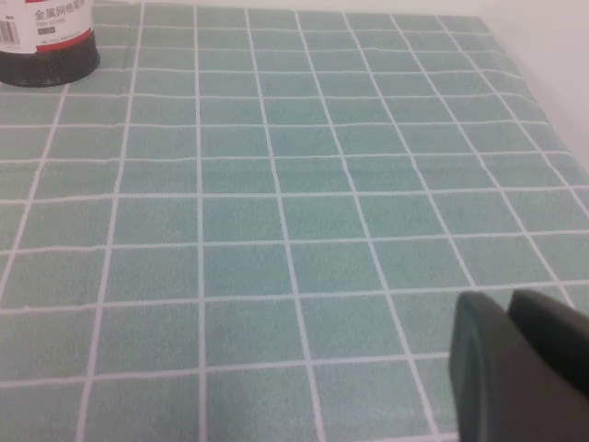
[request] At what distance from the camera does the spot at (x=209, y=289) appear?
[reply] From the lens, the spot at (x=209, y=289) is about 0.30 m away.
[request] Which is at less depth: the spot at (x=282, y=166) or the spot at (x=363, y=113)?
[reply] Between the spot at (x=282, y=166) and the spot at (x=363, y=113), the one that comes first in depth is the spot at (x=282, y=166).
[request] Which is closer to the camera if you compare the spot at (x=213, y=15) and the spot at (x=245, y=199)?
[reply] Between the spot at (x=213, y=15) and the spot at (x=245, y=199), the one that comes first in depth is the spot at (x=245, y=199).
